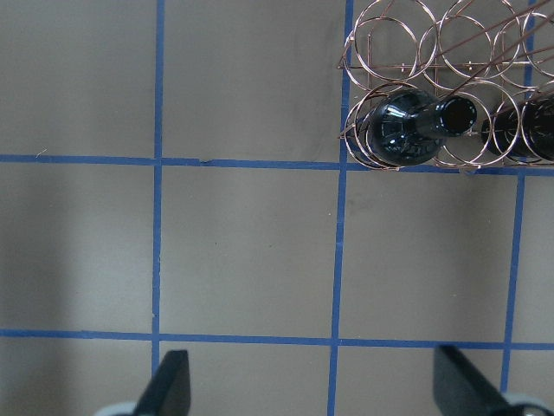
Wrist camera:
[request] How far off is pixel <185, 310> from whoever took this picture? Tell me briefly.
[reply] I'd estimate 544 millimetres.
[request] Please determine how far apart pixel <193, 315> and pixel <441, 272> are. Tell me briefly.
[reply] ~342 millimetres
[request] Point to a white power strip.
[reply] This image doesn't seem to have a white power strip in it.
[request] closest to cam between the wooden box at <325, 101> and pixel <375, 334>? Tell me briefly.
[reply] There isn't a wooden box in this view.
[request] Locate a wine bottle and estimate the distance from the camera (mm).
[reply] <415, 127>, 334 millimetres
